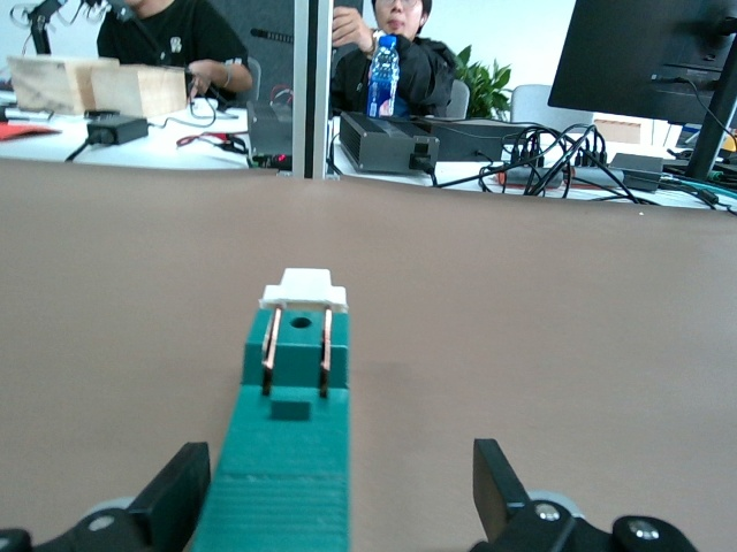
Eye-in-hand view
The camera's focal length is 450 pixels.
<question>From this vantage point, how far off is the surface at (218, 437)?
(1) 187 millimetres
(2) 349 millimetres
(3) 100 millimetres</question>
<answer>(1) 187 millimetres</answer>
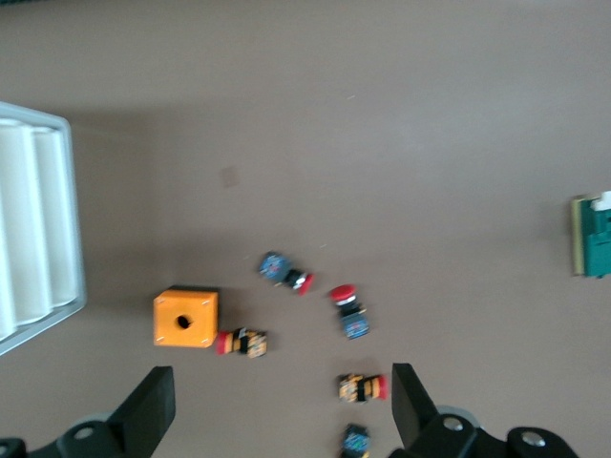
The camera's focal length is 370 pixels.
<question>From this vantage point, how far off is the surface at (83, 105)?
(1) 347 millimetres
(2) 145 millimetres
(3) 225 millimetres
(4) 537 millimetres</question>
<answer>(4) 537 millimetres</answer>
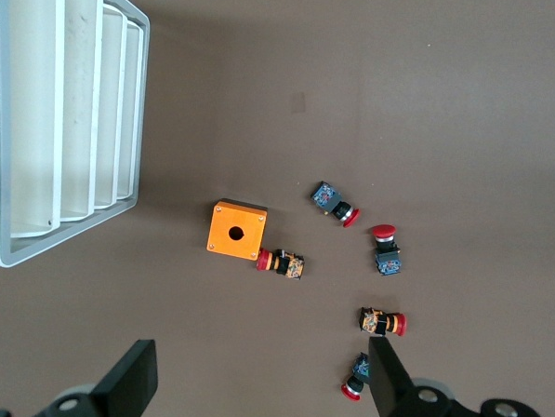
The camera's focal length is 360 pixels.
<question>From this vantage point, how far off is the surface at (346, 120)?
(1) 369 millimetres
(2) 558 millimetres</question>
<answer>(2) 558 millimetres</answer>
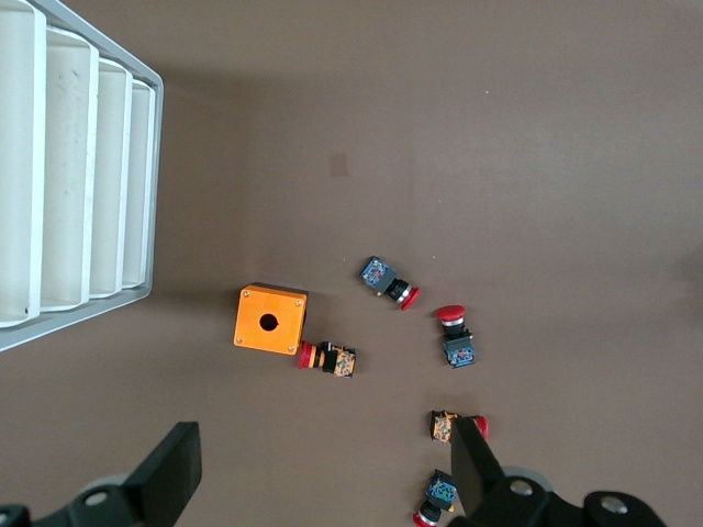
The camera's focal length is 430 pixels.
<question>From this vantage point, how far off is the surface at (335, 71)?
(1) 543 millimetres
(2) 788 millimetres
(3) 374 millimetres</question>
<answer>(1) 543 millimetres</answer>
